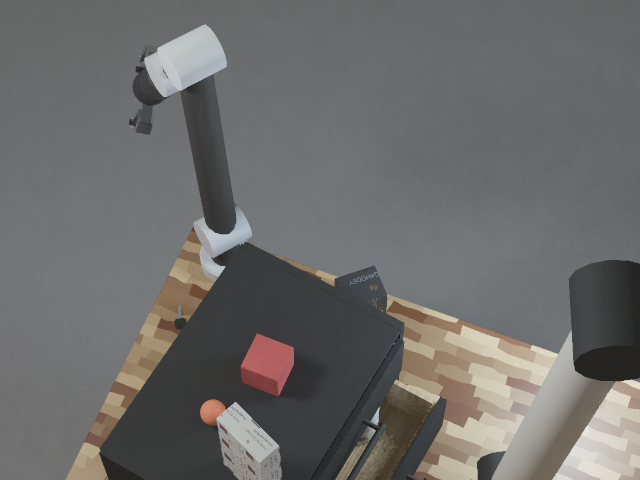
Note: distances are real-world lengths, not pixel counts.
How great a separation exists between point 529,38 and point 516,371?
151.0 centimetres

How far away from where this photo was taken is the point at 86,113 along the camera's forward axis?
12.354ft

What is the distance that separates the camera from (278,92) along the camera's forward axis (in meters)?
3.79

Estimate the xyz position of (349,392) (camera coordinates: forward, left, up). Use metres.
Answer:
(2.265, -0.045, -0.231)

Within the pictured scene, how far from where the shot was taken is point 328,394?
226.4 centimetres

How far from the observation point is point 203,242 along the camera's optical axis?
2583 mm

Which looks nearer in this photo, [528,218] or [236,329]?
[236,329]

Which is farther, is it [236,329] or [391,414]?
[391,414]

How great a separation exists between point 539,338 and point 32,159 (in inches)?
51.77

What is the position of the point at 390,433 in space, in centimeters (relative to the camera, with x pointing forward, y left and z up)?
(250.7, -11.8, -32.5)

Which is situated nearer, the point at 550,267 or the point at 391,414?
the point at 391,414

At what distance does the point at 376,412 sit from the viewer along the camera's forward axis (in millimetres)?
2417

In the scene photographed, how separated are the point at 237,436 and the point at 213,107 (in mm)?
522

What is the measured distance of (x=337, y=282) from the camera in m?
2.54

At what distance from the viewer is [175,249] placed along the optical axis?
11.726ft

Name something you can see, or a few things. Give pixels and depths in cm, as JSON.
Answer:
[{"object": "ball", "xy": [211, 411], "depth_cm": 221.0}, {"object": "box", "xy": [247, 447], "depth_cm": 203.3}]

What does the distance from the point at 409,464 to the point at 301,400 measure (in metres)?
0.23

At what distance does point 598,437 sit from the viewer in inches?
99.22
